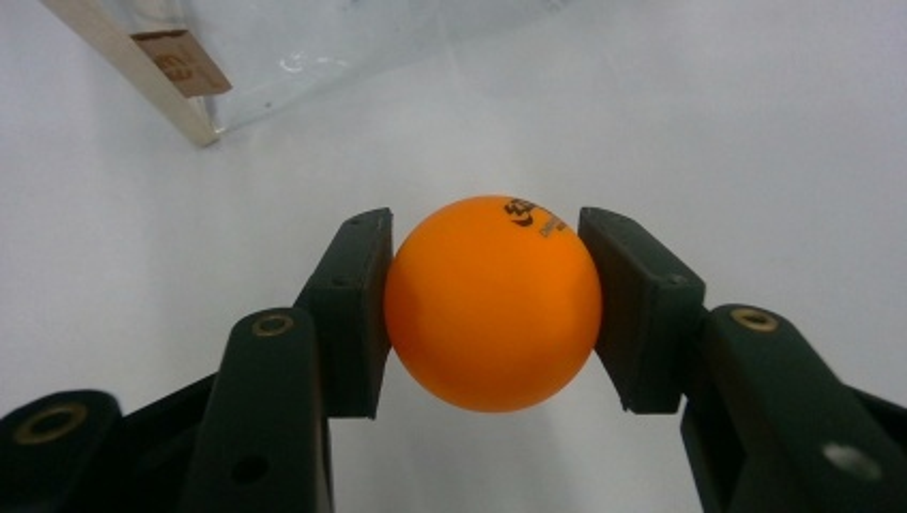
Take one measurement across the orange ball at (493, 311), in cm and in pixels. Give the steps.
True size: about 4.1 cm
Edges: (493, 197), (493, 411)
Size in the image = 411 - 197 = 214 px
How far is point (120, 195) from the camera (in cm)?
19.7
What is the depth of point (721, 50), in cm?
18.9
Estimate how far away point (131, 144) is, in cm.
20.1
